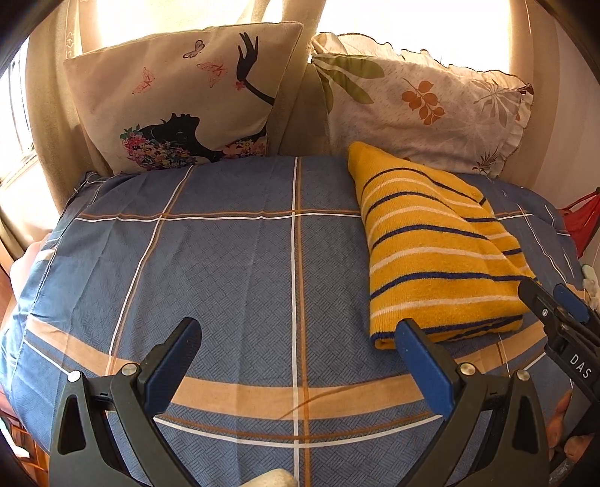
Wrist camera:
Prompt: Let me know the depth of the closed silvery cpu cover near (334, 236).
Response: I can't tell, because I don't see any closed silvery cpu cover.

Prompt: Give me the range from the camera to the bed near (225, 262).
Response: It's about 22.7 cm away.

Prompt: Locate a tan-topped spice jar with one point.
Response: The camera can't see the tan-topped spice jar from here.

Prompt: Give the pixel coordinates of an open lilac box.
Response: I don't see the open lilac box anywhere in the frame.

